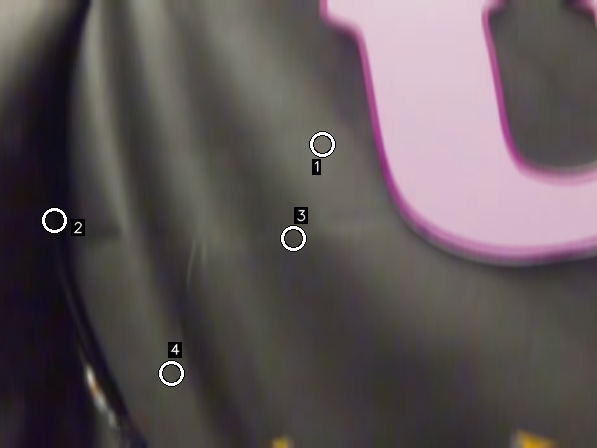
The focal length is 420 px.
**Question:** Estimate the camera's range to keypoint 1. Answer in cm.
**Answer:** about 29.4 cm

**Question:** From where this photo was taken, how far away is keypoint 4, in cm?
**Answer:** about 31.3 cm

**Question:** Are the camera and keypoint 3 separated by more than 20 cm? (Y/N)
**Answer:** Y

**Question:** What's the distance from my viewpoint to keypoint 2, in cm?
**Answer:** about 30.9 cm

